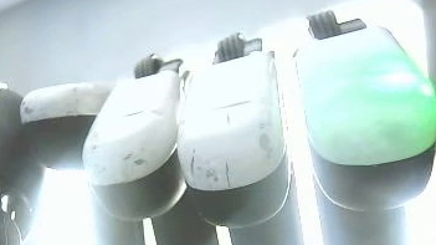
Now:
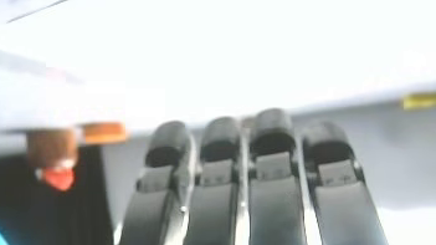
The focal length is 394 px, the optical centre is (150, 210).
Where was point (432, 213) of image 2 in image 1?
[350, 6]
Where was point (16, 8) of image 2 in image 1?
out of view
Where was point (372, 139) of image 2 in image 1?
out of view
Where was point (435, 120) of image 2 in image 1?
out of view
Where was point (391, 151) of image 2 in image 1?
out of view
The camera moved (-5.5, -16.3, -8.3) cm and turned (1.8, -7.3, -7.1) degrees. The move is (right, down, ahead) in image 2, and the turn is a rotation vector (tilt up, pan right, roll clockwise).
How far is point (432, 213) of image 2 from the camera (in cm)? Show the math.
Same point in image 1: (350, 6)
Lens distortion: too large to triangulate
Depth by eye ≈ 43.3 cm
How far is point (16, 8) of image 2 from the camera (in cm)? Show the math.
Same point in image 1: out of view, so can't triangulate
Depth by eye ≈ 16.8 cm
